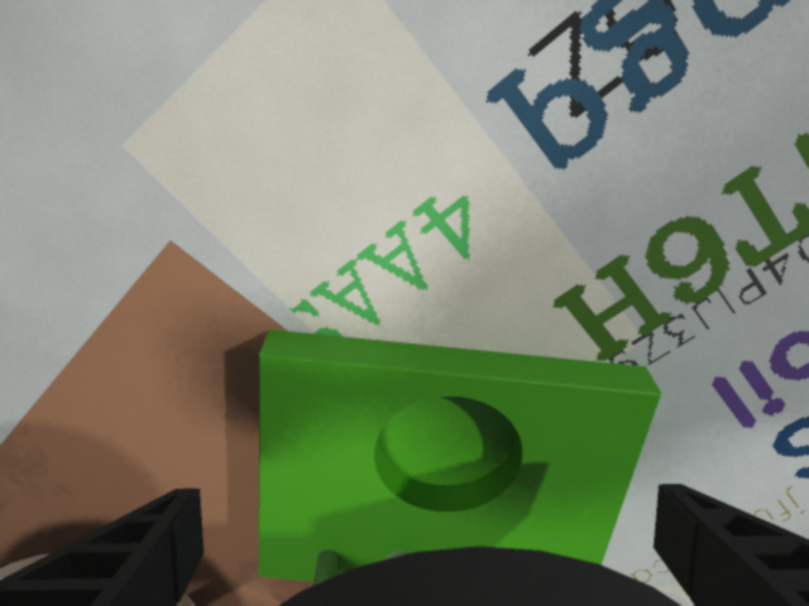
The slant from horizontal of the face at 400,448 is 0°.
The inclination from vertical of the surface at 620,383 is 1°.
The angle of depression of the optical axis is 63°.
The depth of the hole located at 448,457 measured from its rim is 12 millimeters.
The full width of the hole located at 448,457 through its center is 44 millimeters.
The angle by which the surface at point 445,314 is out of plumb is 90°.
